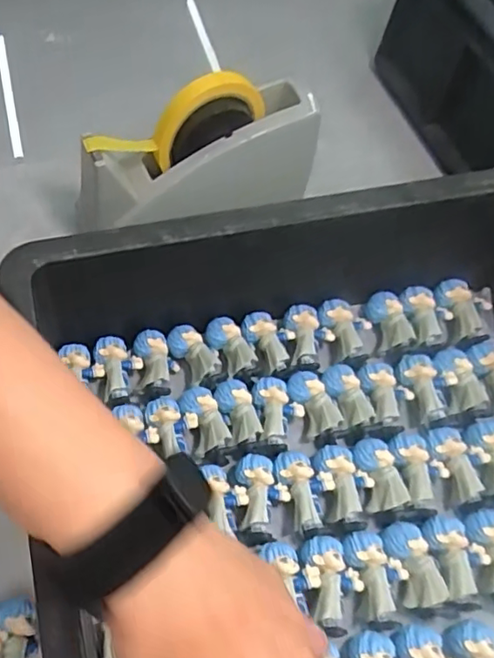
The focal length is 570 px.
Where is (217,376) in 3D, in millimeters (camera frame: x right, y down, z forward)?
(-27, 41, 446)

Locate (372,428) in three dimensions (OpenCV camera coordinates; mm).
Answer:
(87, 79, 451)

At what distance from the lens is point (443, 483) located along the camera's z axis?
45.2 cm

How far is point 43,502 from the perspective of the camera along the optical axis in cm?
17.0

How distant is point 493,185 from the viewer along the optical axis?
0.465 m

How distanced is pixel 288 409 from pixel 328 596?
0.453 ft

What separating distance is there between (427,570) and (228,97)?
382mm

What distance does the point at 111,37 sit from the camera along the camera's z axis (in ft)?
2.971

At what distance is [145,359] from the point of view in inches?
17.82

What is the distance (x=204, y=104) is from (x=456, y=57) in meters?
0.265

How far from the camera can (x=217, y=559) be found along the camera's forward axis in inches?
7.18

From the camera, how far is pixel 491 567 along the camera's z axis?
1.355 feet

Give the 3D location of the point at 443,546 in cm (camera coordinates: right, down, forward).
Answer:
(12.8, 15.3, 41.3)

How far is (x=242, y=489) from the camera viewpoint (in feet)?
1.346

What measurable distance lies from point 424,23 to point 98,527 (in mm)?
634

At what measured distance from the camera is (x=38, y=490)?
0.169 metres
